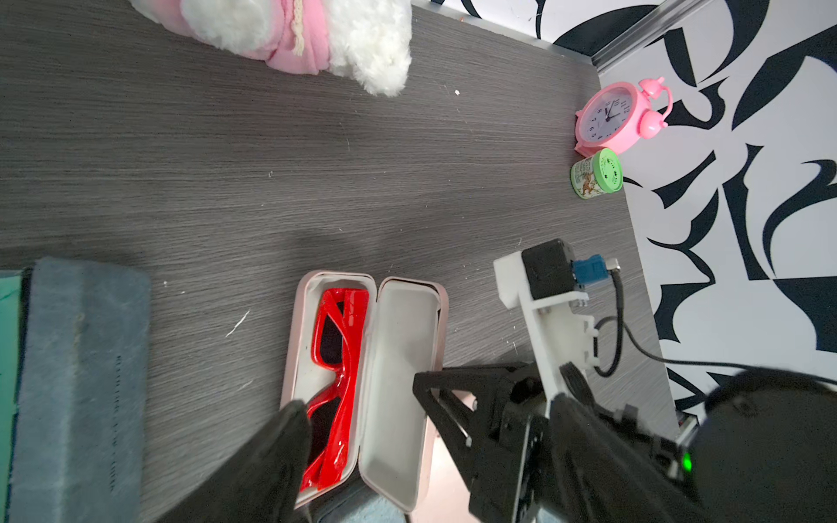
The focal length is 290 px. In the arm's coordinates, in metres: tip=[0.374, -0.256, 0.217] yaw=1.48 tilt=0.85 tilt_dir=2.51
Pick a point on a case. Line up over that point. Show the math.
Case: at (390, 342)
Where the gripper would land: (323, 364)
Gap right in the image ≈ 0.052 m
Gap up in the image ≈ 0.014 m
Image right, in the arm's axes = (cos(yaw), sin(yaw)) = (cos(1.48), sin(1.48)) = (0.091, 0.996)
Image up, in the arm's axes = (-sin(yaw), cos(yaw)) = (-0.996, 0.091)
Move = gap right × image right + gap up × image up = 0.052 × (0.091, 0.996) + 0.014 × (-0.996, 0.091) = (-0.009, 0.053) m
Goal = tip + move = (0.374, -0.256) + (-0.009, 0.053) = (0.365, -0.203) m
Length of the move = √((-0.009)² + 0.053²) = 0.054 m
Lined up already (within 0.02 m)? 0.054 ≥ 0.02, so no
